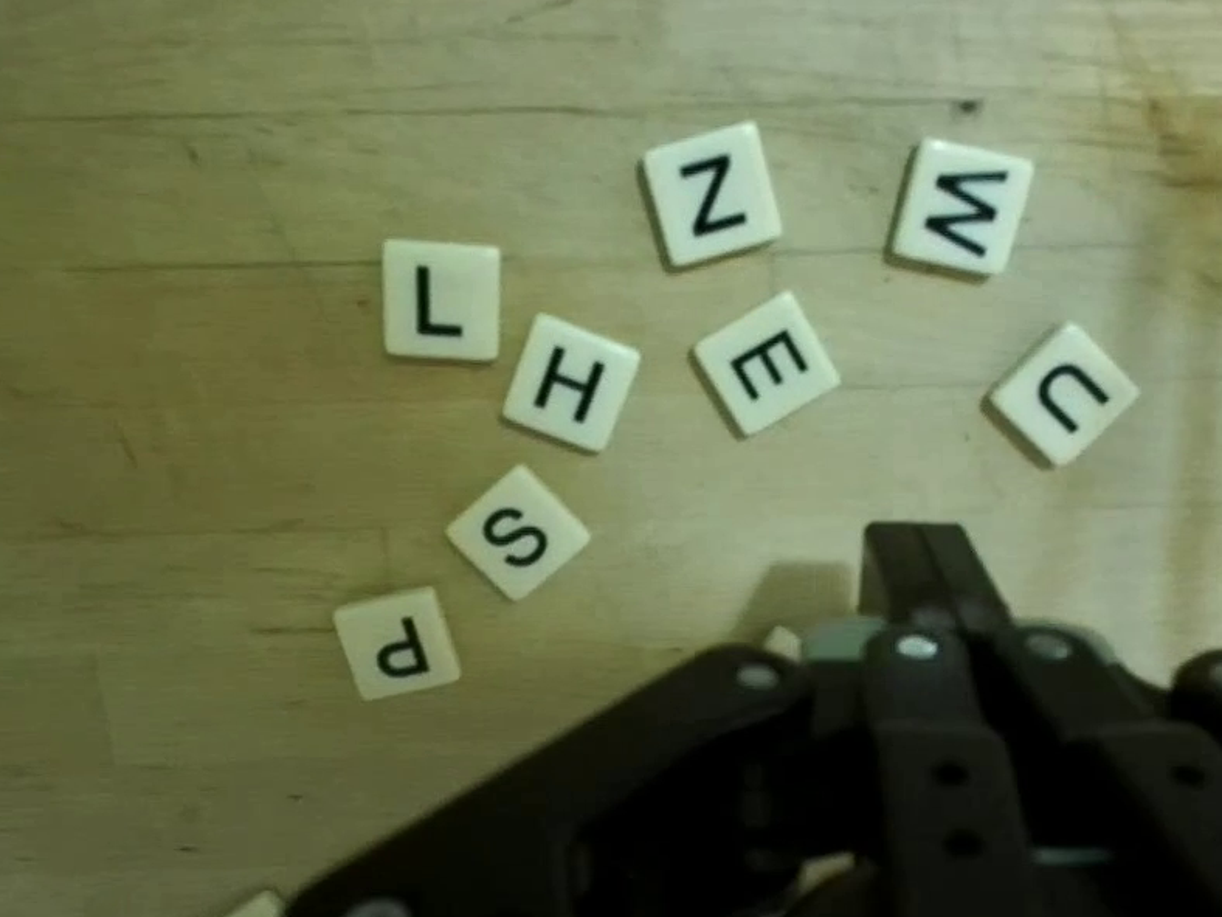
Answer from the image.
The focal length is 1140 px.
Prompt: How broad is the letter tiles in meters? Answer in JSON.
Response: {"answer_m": 0.020}

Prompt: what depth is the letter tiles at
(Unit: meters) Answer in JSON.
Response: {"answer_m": 0.191}

